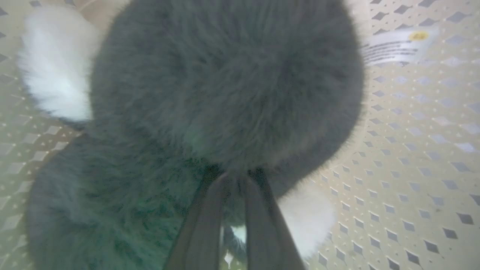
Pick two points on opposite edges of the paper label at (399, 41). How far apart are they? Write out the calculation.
Real size: about 2.5 cm
Endpoints: (399, 28), (401, 62)
Apparent size = sqrt((401 - 399)^2 + (62 - 28)^2) = 34 px
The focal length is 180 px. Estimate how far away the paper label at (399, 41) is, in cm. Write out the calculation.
Depth = focal length * real size / apparent size = 180 * 2.5 / 34 = 13.2 cm
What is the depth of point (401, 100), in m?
0.142
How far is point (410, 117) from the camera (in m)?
0.136
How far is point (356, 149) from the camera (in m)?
0.175
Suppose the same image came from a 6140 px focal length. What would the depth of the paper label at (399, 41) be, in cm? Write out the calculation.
Depth = focal length * real size / apparent size = 6140 * 2.5 / 34 = 451.5 cm
